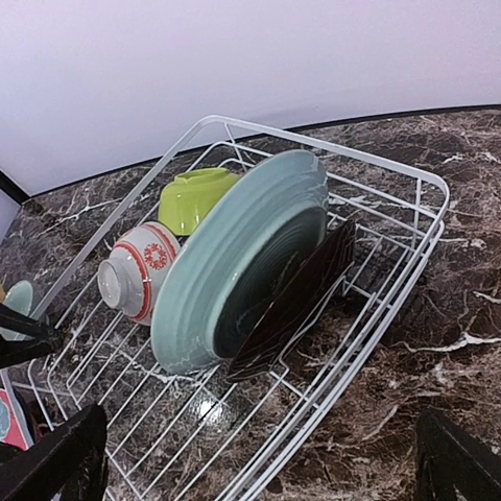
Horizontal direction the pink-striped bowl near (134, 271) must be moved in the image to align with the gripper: right.
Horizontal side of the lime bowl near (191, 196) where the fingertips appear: right
